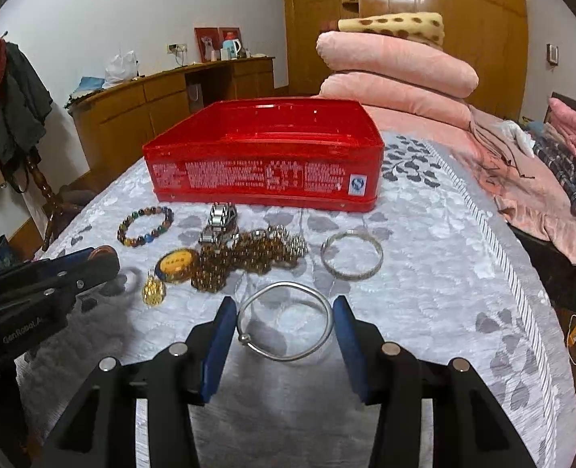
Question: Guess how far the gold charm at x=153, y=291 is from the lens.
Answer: approx. 0.159 metres

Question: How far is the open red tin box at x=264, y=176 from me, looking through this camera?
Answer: approx. 0.221 metres

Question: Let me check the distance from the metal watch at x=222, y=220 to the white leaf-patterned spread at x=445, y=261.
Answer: approx. 0.194 metres

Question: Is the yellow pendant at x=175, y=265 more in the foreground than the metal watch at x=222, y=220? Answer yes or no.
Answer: yes

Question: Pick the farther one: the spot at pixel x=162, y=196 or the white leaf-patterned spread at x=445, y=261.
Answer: the spot at pixel x=162, y=196

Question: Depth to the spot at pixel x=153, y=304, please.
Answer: approx. 0.154 metres

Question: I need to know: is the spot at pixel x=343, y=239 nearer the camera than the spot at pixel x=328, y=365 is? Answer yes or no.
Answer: no

